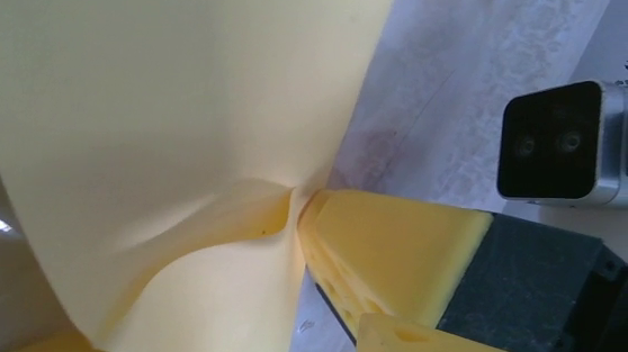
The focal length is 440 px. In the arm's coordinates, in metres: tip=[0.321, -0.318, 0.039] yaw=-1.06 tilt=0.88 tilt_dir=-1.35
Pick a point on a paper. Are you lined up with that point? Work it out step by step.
Paper: at (167, 78)
Spot straight below the gripper: (217, 295)
Gap right in the picture ≈ 0.001 m
Gap up in the picture ≈ 0.051 m
Picture right, in the arm's axes = (cos(yaw), sin(yaw)) = (cos(-1.06), sin(-1.06)) = (0.489, -0.872)
Picture up, in the arm's axes = (-sin(yaw), cos(yaw)) = (0.872, 0.489)
Move = gap right × picture right + gap up × picture up = 0.001 × (0.489, -0.872) + 0.051 × (0.872, 0.489) = (0.045, 0.024) m
Goal = tip + move = (0.321, -0.318) + (0.045, 0.024) = (0.366, -0.294) m
Distance to move = √(0.045² + 0.024²) = 0.051 m
Lined up (within 0.02 m)? 0.051 ≥ 0.02, so no
